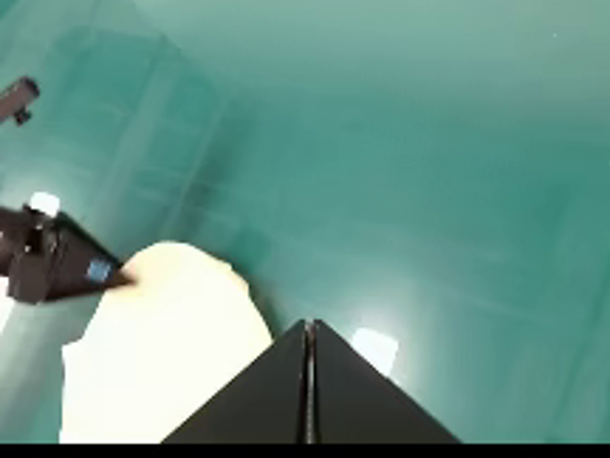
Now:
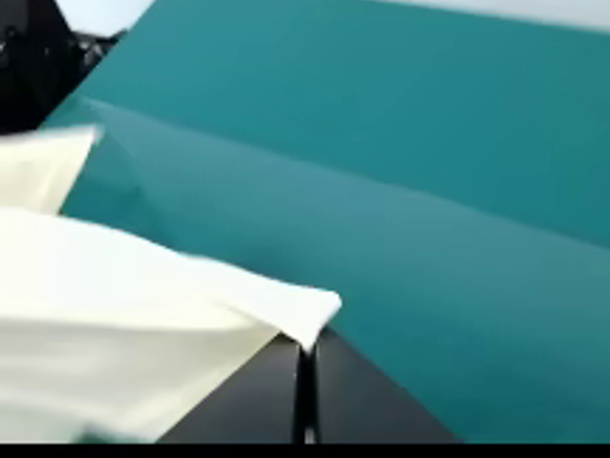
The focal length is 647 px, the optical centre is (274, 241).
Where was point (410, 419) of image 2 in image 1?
on the gripper
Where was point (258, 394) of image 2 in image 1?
on the gripper
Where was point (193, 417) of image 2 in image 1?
on the gripper
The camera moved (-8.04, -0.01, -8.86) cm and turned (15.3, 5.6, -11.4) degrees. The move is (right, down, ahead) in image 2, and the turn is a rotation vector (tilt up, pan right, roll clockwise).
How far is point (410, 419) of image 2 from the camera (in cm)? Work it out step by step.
Same point in image 1: it moves with the camera, so can't triangulate
Depth: about 11.3 cm
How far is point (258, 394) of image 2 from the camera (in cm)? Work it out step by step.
Same point in image 1: it moves with the camera, so can't triangulate
Depth: about 12.2 cm
